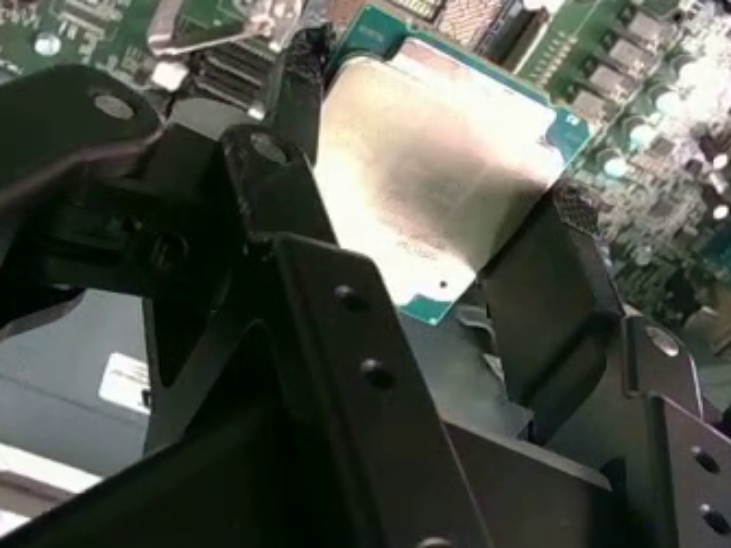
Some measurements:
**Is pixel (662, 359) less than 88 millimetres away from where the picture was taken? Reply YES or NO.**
NO

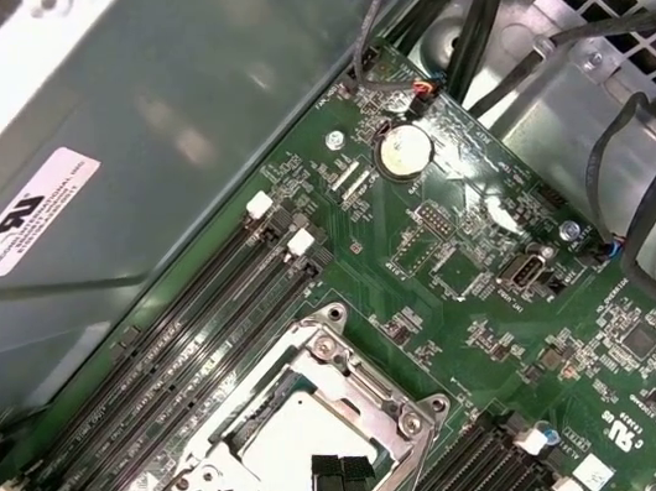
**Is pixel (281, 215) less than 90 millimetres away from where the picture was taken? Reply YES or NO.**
NO

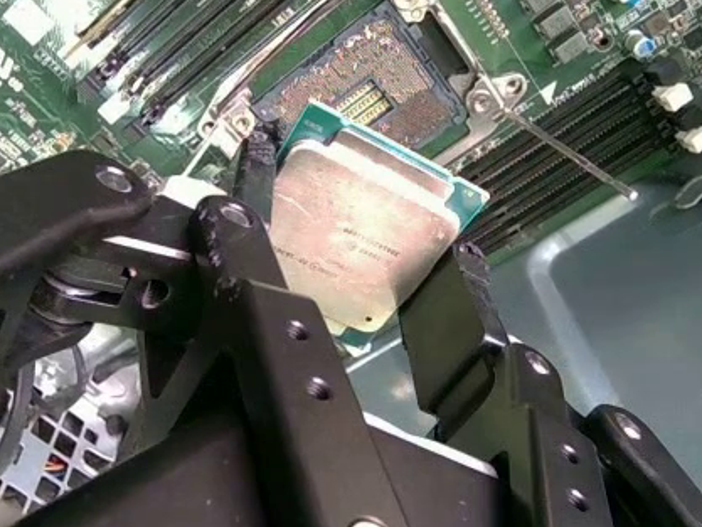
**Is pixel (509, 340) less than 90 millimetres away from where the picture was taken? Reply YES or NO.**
NO

